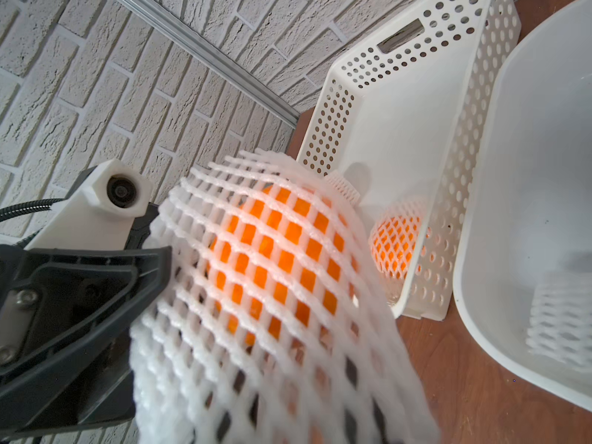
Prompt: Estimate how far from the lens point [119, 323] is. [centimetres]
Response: 9.4 cm

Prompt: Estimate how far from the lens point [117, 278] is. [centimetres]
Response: 10.5 cm

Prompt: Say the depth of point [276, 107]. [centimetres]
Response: 70.1 cm

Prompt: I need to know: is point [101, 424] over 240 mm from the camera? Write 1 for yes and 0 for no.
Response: 0

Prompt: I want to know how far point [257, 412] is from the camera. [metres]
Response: 0.064 m

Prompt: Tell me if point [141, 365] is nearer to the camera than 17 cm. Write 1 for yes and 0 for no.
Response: 1

